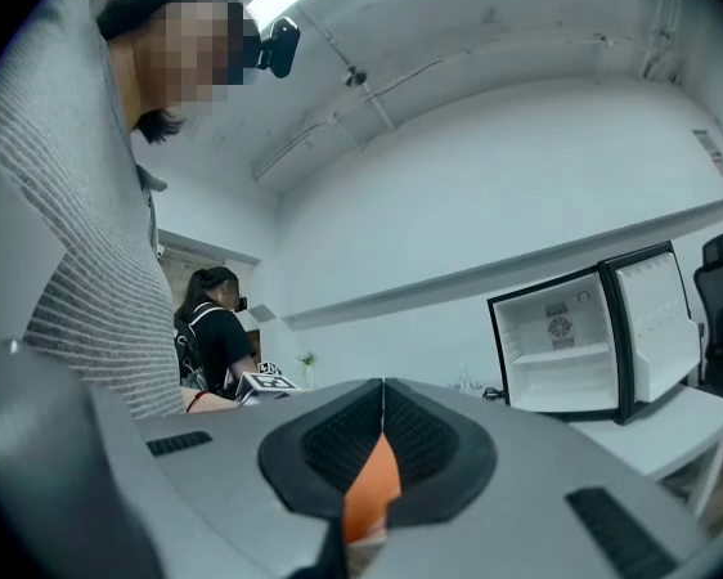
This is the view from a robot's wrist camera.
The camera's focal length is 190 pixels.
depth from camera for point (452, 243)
119 centimeters
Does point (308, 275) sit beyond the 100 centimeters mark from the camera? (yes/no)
Yes
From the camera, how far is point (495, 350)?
104 centimeters
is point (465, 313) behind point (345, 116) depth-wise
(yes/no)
No
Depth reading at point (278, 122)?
166 centimeters
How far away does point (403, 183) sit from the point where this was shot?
146 centimeters
